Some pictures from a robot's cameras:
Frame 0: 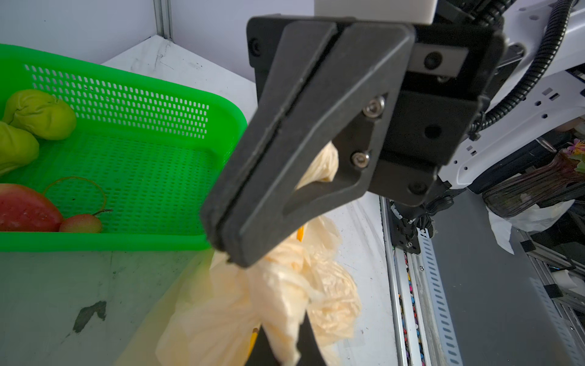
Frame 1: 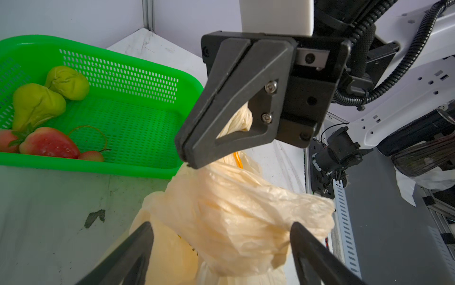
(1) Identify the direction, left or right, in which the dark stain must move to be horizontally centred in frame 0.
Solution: right
